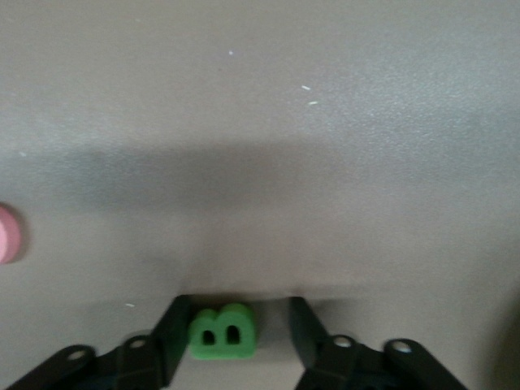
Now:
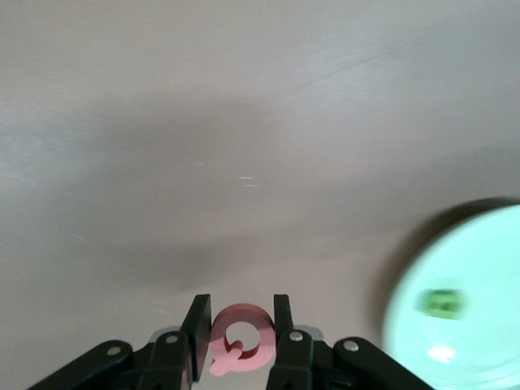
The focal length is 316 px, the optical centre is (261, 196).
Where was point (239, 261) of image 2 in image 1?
[257, 232]
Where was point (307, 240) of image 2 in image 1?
[378, 214]
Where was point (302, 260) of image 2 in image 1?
[364, 249]
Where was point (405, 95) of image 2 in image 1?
out of view
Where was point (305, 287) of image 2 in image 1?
[361, 299]
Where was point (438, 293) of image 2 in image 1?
out of view
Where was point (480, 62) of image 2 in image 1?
out of view
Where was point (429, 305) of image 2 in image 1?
out of view
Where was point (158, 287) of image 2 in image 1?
[119, 254]
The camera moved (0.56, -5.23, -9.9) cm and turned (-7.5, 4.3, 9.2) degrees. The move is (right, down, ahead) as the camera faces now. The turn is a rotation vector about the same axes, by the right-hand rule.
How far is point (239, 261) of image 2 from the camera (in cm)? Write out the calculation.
Same point in image 1: (257, 232)
Lens distortion: small
Corrected for the turn = (257, 232) rotated by (7.5, -4.3, -9.2) degrees = (236, 193)
Parallax in y = 193 - 261 = -68 px
Pixels from centre = 193 - 196 = -3 px
Depth = (focal length * move down - pixels from centre * move ahead) / parallax = (316 * (-5.23) - (-3) * (-9.9)) / (-68) = (-1652.68 - 29.7) / (-68) = -1682.38 / (-68) = 24.7 cm
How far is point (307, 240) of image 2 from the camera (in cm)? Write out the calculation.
Same point in image 1: (378, 214)
Lens distortion: small
Corrected for the turn = (378, 214) rotated by (7.5, -4.3, -9.2) degrees = (350, 156)
Parallax in y = 156 - 240 = -84 px
Pixels from centre = 156 - 196 = -40 px
Depth = (focal length * move down - pixels from centre * move ahead) / parallax = (316 * (-5.23) - (-40) * (-9.9)) / (-84) = (-1652.68 - 396) / (-84) = -2048.68 / (-84) = 24.4 cm
